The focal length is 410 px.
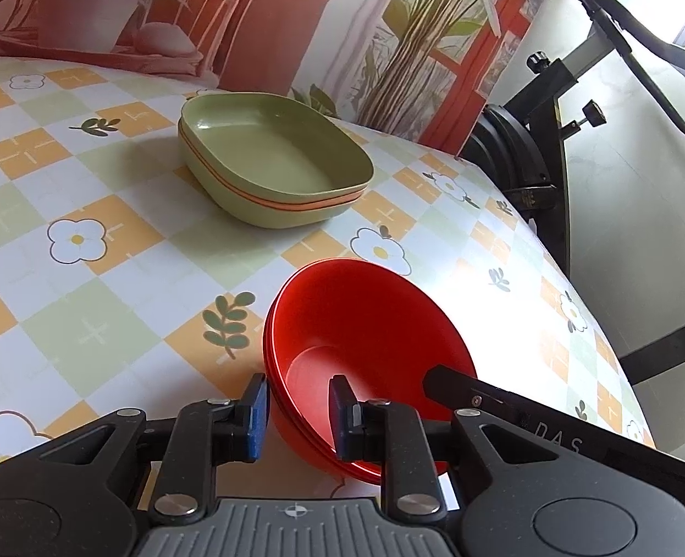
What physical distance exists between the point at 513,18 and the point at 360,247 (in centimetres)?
63.6

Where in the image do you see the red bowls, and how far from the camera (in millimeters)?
[359, 348], 227 millimeters

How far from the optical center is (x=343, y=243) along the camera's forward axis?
341mm

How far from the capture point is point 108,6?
388 millimetres

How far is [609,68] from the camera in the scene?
33.21 inches

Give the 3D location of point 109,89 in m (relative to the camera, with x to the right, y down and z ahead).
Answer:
(-0.235, -0.200, 0.345)

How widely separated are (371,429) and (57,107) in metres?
0.381

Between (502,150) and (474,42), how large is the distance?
27.4cm

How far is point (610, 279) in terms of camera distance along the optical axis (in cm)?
93.2

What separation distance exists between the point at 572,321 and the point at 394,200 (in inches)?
11.01

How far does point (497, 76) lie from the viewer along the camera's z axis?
0.722 metres

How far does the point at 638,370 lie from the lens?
63.8 cm

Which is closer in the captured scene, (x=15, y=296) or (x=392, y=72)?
(x=15, y=296)

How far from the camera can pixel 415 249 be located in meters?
0.387

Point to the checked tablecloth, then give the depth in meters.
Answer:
(29, 255), 0.192 meters

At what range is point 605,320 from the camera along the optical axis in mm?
943

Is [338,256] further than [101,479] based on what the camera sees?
Yes

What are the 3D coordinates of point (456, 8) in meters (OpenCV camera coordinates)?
(0.208, -0.460, 0.578)

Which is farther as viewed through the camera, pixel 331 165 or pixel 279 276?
pixel 331 165
